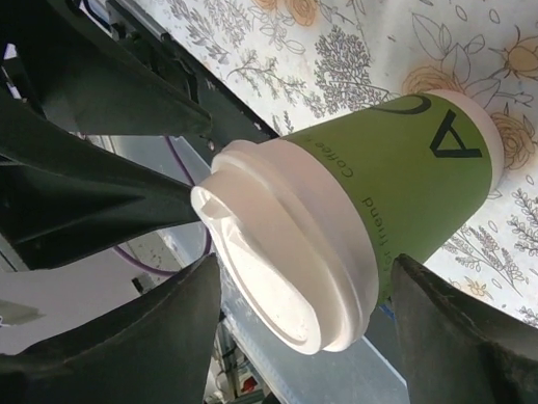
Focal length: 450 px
To fit around the cup, the fingers should spread 0.069 meters.
Tip to tip, the cup measures about 0.123 meters.
